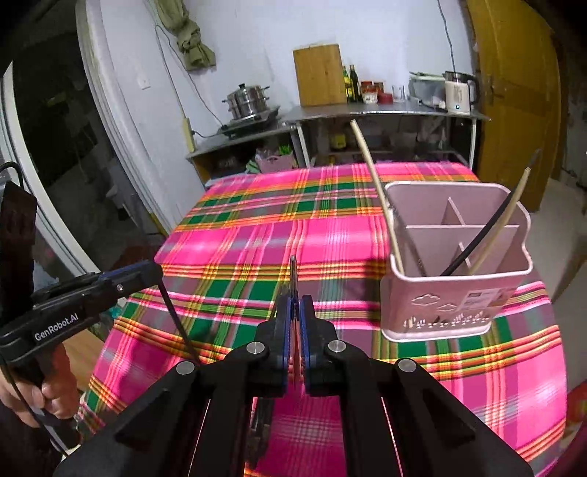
From the viewpoint of this photo, the spot at pixel (230, 98) is 113.9 centimeters away.
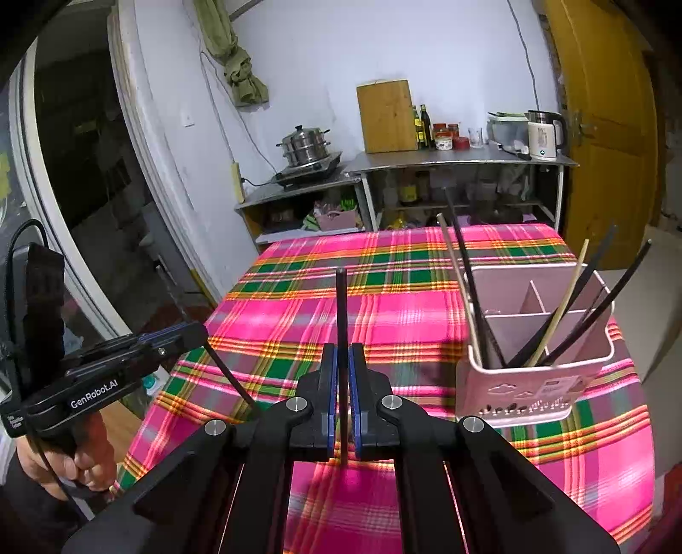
From the viewpoint of this photo, the spot at pixel (421, 119) is 122.9 centimeters away.
